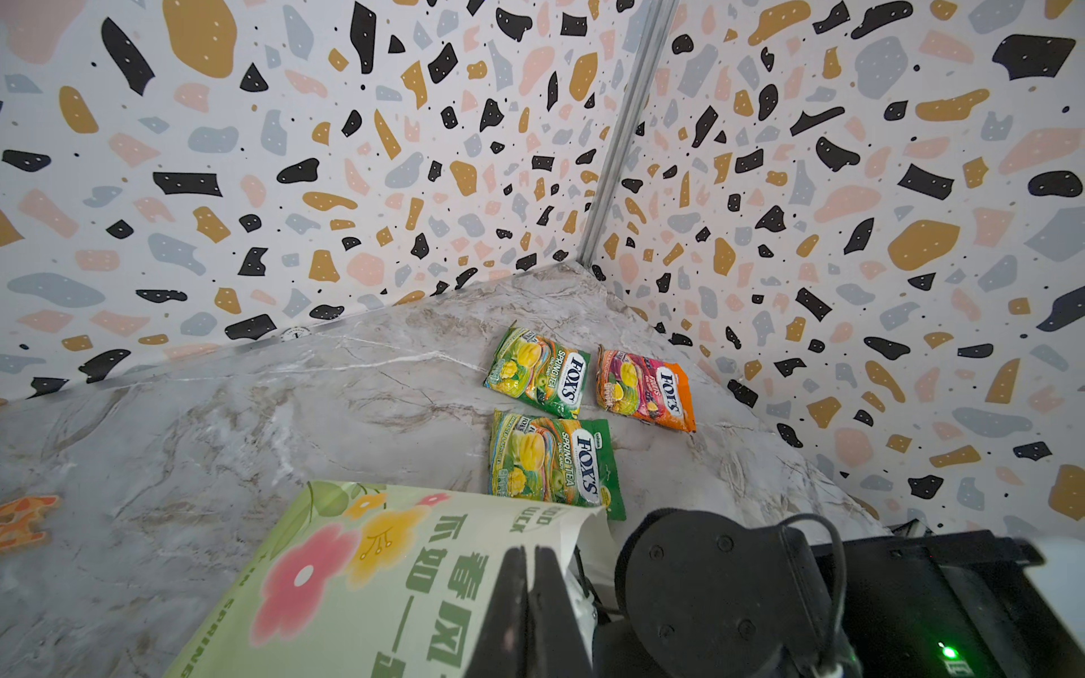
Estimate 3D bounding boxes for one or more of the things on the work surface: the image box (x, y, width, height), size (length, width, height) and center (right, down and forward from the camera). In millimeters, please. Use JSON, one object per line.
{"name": "orange candy packet", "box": [597, 346, 99, 86], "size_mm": [152, 102, 40], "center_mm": [158, 82, 600]}

